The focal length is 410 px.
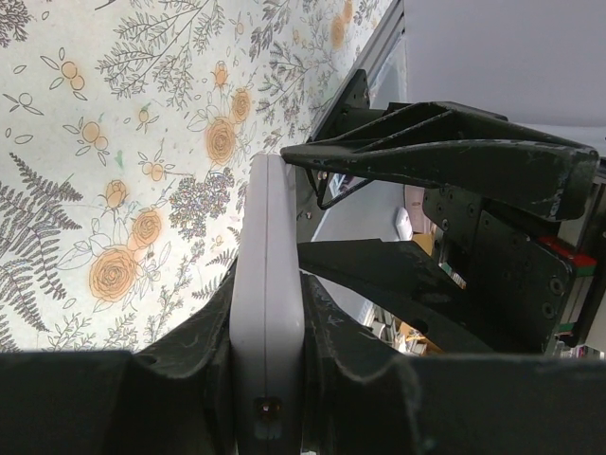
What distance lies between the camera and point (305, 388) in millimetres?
89

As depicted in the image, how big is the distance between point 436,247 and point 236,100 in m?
0.230

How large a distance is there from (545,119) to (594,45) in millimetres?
142

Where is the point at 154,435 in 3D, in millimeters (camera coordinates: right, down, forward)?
(-16, 23, 44)

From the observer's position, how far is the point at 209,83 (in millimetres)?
332

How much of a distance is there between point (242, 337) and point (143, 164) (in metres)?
0.237

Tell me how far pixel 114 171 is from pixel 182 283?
121mm

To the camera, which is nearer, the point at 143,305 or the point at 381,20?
the point at 143,305

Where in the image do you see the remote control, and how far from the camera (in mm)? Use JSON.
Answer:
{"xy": [264, 247], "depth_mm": 110}

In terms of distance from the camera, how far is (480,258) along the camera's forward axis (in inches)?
7.18

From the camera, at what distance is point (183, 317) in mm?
356

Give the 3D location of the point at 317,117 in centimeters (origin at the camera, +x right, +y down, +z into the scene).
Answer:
(1.8, -13.8, 51.5)

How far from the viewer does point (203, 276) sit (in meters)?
0.370

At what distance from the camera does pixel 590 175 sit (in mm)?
122

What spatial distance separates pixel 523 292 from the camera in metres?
0.158

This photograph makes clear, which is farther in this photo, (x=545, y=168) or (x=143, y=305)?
(x=143, y=305)

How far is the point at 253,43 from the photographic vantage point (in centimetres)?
37.2

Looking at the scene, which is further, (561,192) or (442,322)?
(442,322)
